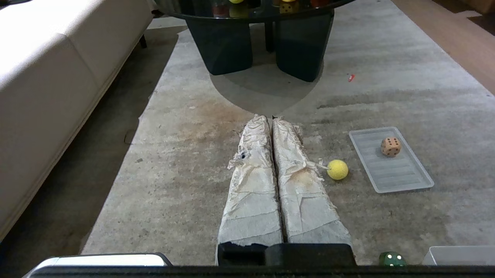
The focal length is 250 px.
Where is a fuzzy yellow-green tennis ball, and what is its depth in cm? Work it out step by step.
Position in the image: (337, 171)
Edges: (327, 170), (348, 170)
Size in pixels = 348 - 327 = 21 px
Real size ≈ 6.4 cm
Distance from the camera = focal length · real size / size in pixels = 250 · 6.4 / 21 = 76.2 cm
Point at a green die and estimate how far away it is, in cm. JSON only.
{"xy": [392, 259], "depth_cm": 60.8}
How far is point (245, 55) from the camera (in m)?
1.27
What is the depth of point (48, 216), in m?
0.86
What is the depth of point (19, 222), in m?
0.85
